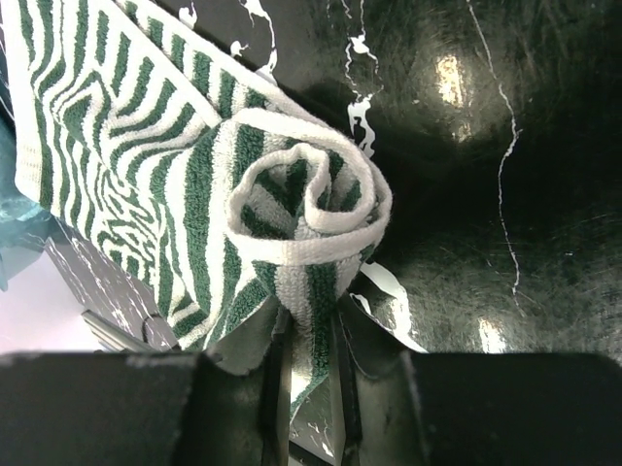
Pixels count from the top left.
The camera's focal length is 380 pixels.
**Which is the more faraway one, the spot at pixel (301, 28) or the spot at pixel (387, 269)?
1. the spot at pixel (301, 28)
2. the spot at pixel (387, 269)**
2. the spot at pixel (387, 269)

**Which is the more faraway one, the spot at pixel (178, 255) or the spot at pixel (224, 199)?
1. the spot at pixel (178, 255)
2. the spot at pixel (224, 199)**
1. the spot at pixel (178, 255)

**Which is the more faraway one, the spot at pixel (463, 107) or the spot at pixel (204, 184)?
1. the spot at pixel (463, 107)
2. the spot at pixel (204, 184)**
2. the spot at pixel (204, 184)

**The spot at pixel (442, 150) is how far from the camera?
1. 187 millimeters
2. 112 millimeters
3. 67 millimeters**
2. 112 millimeters

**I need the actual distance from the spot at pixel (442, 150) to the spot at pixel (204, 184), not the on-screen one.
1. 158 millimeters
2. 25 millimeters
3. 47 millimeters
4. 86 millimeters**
4. 86 millimeters

